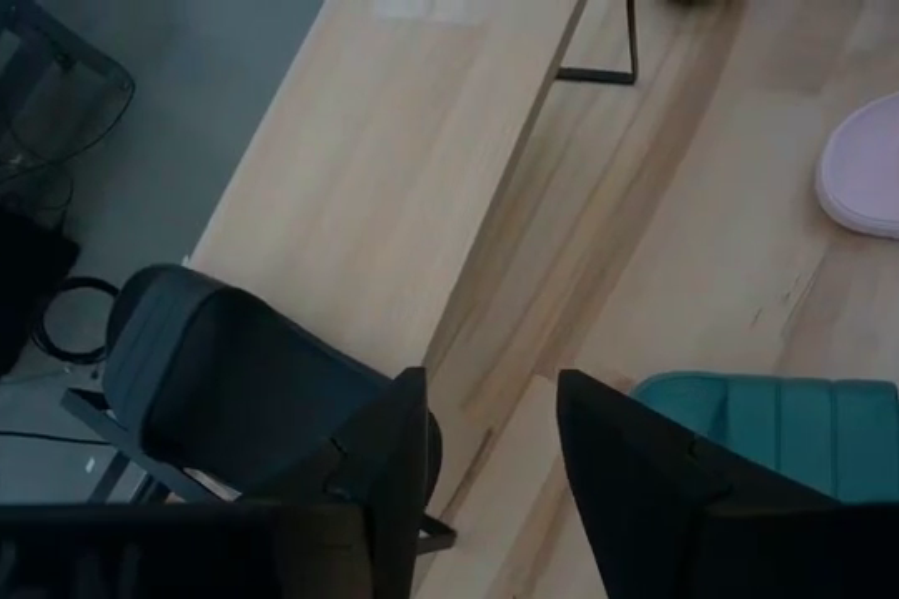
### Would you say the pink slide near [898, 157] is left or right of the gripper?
Right.

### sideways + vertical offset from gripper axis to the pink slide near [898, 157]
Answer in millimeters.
Right: 267 millimeters, up: 29 millimeters.

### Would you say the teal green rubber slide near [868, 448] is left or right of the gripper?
Right.

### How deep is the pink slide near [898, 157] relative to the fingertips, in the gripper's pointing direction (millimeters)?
243 millimeters.

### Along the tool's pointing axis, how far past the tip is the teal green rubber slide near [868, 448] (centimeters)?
12.0 centimeters.

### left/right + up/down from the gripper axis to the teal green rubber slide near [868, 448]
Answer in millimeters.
Right: 191 millimeters, down: 96 millimeters.

